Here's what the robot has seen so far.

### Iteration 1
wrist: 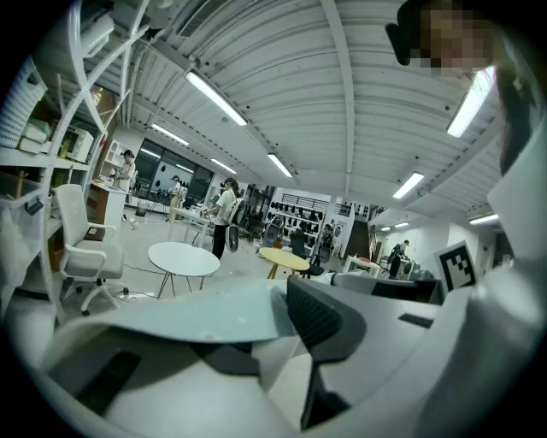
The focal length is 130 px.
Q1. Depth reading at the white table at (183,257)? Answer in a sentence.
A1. Looking through the camera, the white table at (183,257) is about 0.75 m away.


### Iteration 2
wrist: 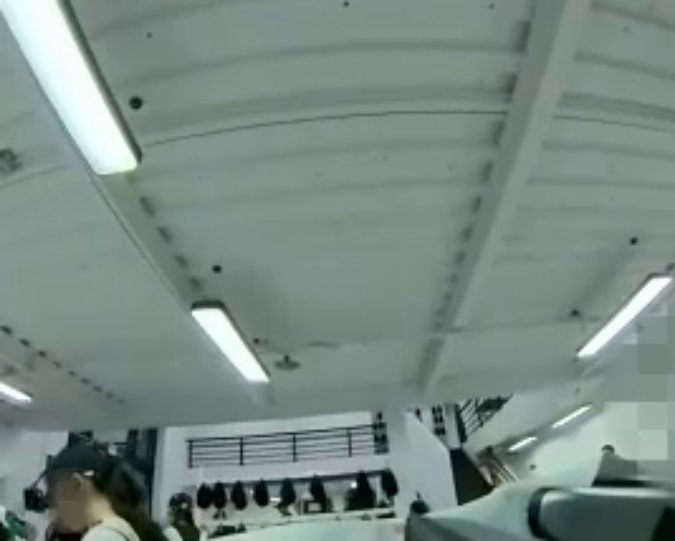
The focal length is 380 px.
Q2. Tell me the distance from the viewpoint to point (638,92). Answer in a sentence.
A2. The distance from the camera to point (638,92) comes out to 1.52 m.

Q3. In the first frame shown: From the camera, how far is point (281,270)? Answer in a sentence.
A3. Seen from the camera, point (281,270) lies at a depth of 2.97 m.

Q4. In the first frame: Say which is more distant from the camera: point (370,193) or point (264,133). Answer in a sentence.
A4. In terms of distance to the camera, between point (370,193) and point (264,133) the larger belongs to point (370,193).


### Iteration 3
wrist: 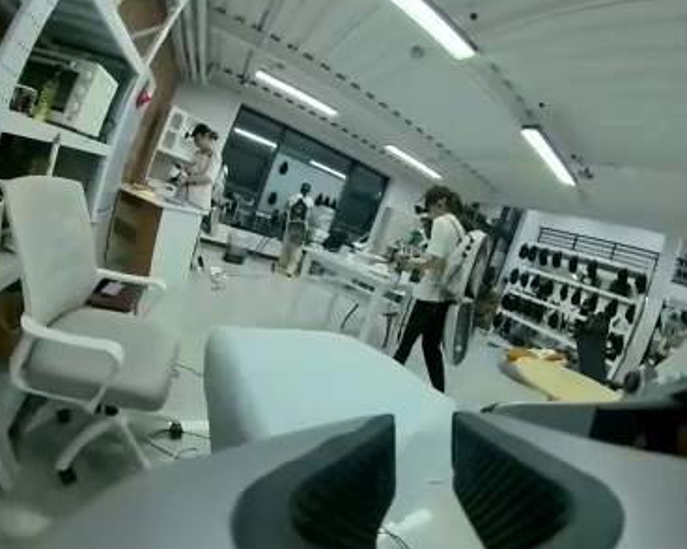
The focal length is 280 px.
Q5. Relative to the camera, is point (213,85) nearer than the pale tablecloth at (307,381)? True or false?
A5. false

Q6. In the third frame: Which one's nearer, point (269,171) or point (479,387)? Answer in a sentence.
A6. The nearer to the camera, of point (269,171) and point (479,387), is point (479,387).

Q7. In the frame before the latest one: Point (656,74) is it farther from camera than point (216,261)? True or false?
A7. false

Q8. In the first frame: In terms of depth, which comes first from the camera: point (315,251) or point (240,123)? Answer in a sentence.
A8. Out of point (315,251) and point (240,123), closest to the camera is point (240,123).

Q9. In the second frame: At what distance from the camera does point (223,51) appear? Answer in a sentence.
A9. Point (223,51) lies at roughly 1.42 m from the camera.

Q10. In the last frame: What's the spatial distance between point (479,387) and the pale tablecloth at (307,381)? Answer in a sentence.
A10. The direct distance between point (479,387) and the pale tablecloth at (307,381) works out to 2.39 m.

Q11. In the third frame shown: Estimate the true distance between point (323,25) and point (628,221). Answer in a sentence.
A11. The real-world distance between point (323,25) and point (628,221) is approximately 4.82 m.

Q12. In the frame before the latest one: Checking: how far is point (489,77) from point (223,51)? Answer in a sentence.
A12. The distance from point (489,77) to point (223,51) is 1.10 m.

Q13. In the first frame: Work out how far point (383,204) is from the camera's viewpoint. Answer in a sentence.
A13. The z-distance from the camera to point (383,204) is 3.52 m.

